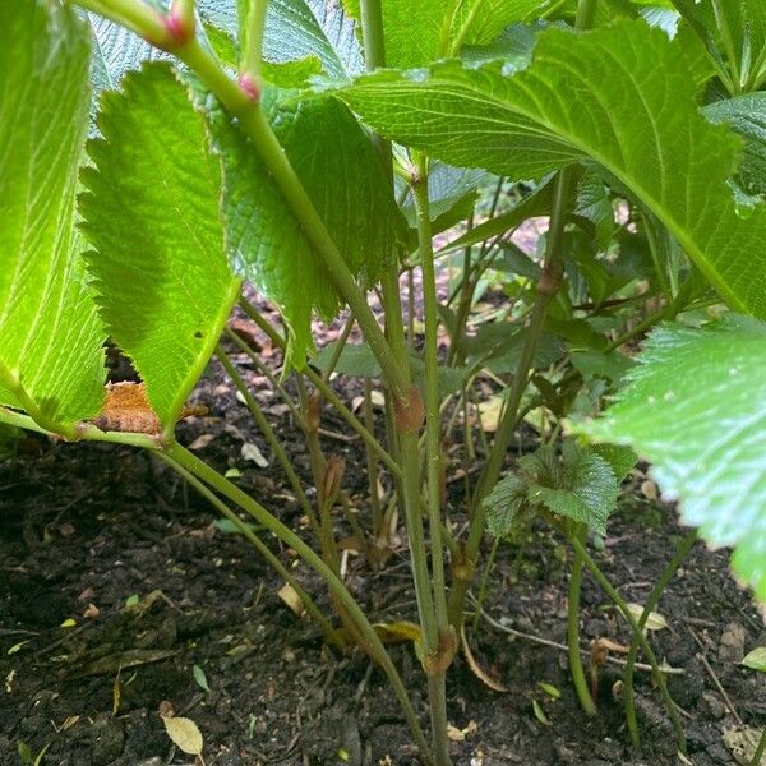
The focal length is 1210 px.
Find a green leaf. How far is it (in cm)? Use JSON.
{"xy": [157, 234], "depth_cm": 38.4}
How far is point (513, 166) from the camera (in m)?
0.426
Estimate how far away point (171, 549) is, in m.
0.709
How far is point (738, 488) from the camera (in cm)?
30.9
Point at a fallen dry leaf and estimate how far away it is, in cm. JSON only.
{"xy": [478, 667], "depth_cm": 62.0}
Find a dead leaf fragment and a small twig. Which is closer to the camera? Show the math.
Dead leaf fragment: at (133, 410), depth ≈ 44.3 cm
Small twig: at (564, 647), depth ≈ 63.8 cm
Comparison: 44.3 < 63.8
Closer: dead leaf fragment
